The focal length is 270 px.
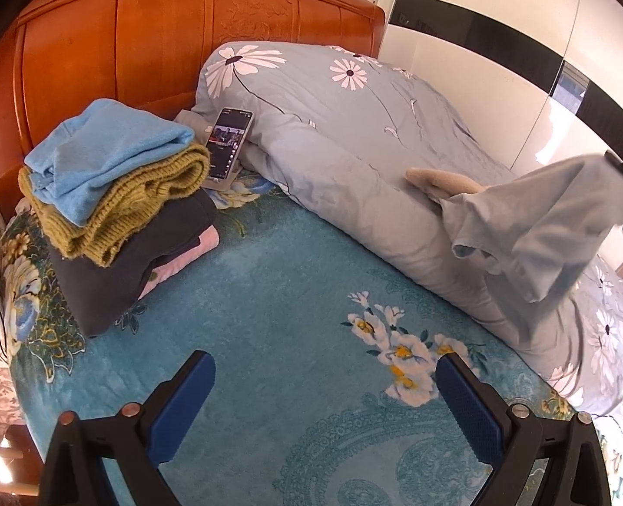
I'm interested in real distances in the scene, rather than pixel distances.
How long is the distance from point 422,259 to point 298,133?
0.33m

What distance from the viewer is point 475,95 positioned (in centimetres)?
105.0

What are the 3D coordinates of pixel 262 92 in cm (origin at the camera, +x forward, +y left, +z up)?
(52.2, 11.3, 36.3)

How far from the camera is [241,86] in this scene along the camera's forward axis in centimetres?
52.9

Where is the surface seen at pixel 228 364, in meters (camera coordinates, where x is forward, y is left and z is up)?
(0.296, 0.103, -0.133)

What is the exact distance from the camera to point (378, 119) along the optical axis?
28.27 inches

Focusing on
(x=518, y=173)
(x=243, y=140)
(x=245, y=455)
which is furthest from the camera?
(x=518, y=173)

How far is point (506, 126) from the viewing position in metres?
1.02

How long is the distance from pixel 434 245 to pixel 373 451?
334 mm

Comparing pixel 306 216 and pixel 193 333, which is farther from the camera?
pixel 306 216

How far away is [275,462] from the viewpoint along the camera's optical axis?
8.76 inches

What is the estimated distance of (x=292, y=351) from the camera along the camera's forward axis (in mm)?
324

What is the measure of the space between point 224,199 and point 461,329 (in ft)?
1.63

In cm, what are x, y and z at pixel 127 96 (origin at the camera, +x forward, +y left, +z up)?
(48.9, 48.2, 42.0)

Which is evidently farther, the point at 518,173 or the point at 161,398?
the point at 518,173

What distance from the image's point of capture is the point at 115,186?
20.0cm

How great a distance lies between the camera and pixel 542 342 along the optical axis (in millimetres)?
327

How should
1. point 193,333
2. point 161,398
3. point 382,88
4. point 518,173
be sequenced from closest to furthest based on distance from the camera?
point 161,398 → point 193,333 → point 382,88 → point 518,173

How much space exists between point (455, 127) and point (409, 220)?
90.2cm

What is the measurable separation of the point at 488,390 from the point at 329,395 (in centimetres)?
25.7

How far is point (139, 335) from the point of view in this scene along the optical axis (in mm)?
292

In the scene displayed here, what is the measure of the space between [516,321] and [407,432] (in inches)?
10.58

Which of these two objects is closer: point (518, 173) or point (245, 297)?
point (245, 297)
